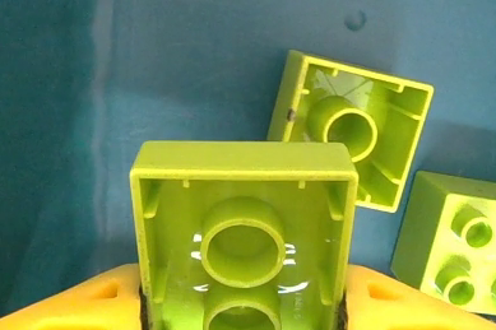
If the arm reached for the image centre instead of the green lego near [367, 110], which way would it be off from the green lego near [367, 110], right or left? -> left
Adding atmospheric haze in post, where far objects fade toward gray, which of the green lego near [367, 110] or the long lime green brick near [244, 224] would fade more toward gray? -> the green lego
Scanning the photo bottom row first and moving up, which gets encountered later, the green lego near [367, 110] or the long lime green brick near [244, 224]? -> the green lego
If both were identical tools, which would look larger to this wrist camera, the green lego near [367, 110] or the long lime green brick near [244, 224]? -> the long lime green brick
Starting from the centre of the picture, which direction leads toward the green lego near [367, 110], right or left? -> right
